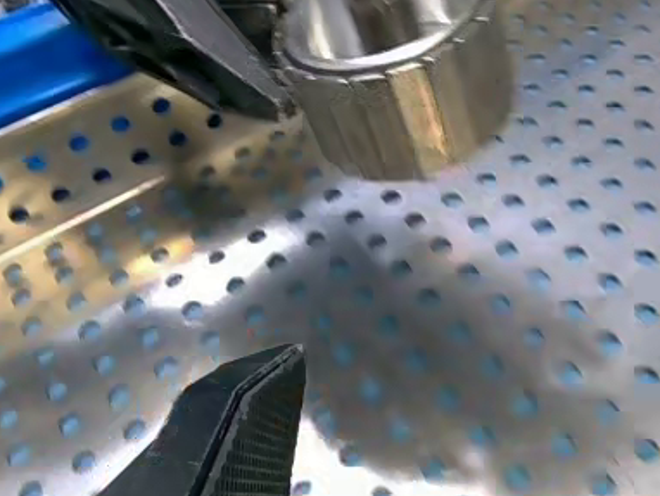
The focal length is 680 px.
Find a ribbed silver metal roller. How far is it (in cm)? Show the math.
Position in the image: (393, 57)
Endpoints: (307, 113), (498, 17)
Apparent size = √((498 - 307)² + (113 - 17)²) = 214 px
True size ≈ 3.3 cm
Depth = focal length · true size / apparent size = 680 · 3.3 / 214 = 10.5 cm
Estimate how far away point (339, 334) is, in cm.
19.6
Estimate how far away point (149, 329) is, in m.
0.20
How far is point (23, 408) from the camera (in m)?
0.19
